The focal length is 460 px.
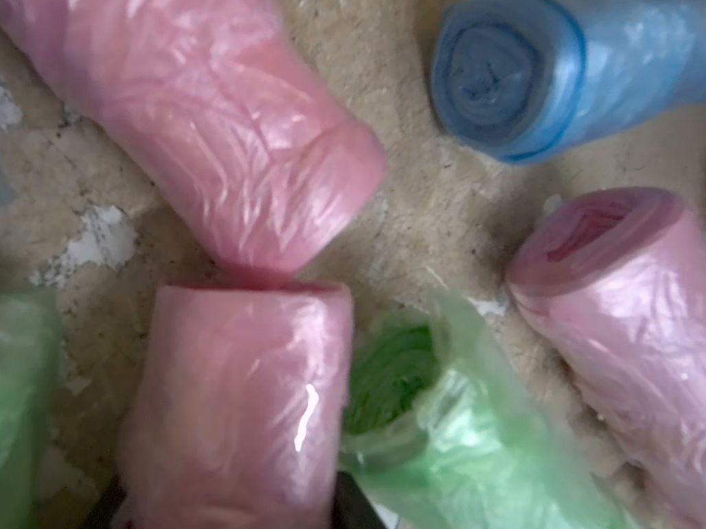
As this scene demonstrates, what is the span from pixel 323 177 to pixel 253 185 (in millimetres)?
12

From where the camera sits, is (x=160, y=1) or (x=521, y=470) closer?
(x=160, y=1)

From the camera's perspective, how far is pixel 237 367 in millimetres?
73

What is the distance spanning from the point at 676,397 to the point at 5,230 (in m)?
0.156

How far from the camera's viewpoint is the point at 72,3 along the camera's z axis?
5.9 cm

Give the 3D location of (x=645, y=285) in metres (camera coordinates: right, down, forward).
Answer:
(0.061, 0.004, 0.122)

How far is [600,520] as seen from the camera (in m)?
0.117

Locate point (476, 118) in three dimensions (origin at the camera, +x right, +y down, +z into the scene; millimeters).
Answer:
(27, -33, 119)

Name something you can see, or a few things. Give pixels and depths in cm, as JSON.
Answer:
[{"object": "pink roll", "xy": [238, 404], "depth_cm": 7.4}, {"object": "floor", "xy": [388, 48], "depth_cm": 12.3}]

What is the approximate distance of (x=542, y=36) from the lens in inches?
4.00

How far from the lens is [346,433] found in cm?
9.6

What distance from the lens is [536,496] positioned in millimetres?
104

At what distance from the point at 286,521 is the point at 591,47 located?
0.325 feet

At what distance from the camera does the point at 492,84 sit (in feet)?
0.367

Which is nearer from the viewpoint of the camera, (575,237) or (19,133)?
(19,133)

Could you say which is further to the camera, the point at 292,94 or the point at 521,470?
the point at 521,470

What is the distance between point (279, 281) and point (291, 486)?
3.1 centimetres

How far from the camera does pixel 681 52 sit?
0.388ft
